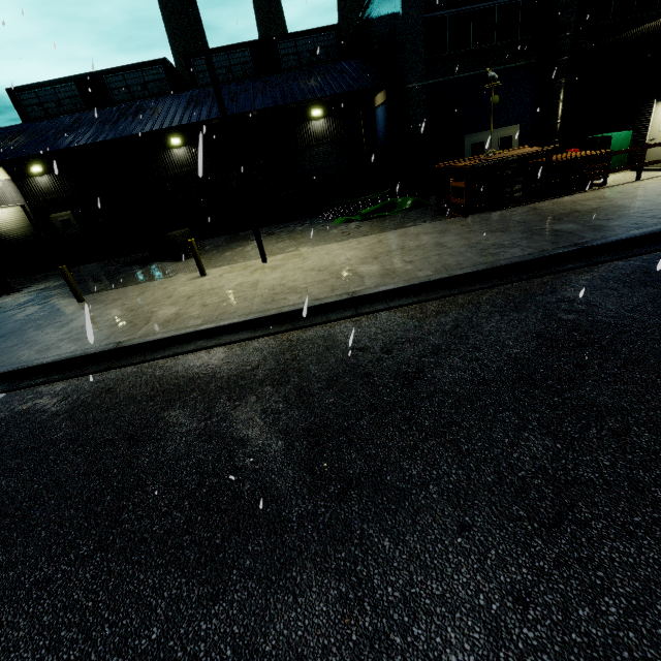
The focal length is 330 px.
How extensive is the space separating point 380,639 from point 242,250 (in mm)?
13892

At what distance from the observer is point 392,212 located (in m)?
15.1

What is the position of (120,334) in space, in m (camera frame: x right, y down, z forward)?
(-4.76, 0.08, 7.49)

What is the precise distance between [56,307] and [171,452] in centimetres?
984

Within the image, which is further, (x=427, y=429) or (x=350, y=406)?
(x=350, y=406)

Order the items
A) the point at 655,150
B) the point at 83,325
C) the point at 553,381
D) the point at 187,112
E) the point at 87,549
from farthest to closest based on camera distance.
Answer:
the point at 187,112 → the point at 655,150 → the point at 83,325 → the point at 553,381 → the point at 87,549

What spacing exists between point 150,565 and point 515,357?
15.8ft

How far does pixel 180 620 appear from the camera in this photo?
2.53m

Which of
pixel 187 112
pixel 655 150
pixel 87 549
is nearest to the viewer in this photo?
pixel 87 549

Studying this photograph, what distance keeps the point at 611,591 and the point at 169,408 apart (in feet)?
17.0

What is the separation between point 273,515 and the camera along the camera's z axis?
3152 mm

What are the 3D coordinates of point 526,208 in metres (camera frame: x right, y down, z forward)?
(6.57, -4.11, 11.09)

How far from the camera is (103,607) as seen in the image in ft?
8.87

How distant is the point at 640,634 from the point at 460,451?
5.30 ft

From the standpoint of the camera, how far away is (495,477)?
10.1 ft

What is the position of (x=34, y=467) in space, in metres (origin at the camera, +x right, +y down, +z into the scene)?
(-3.93, 1.82, 4.39)

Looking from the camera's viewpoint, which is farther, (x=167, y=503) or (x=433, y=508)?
(x=167, y=503)

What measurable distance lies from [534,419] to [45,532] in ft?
17.4

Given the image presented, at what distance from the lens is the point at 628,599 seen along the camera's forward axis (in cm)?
217

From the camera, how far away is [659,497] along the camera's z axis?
2.68 m

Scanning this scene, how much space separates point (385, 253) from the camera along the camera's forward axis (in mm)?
9344

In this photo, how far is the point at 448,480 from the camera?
10.3ft
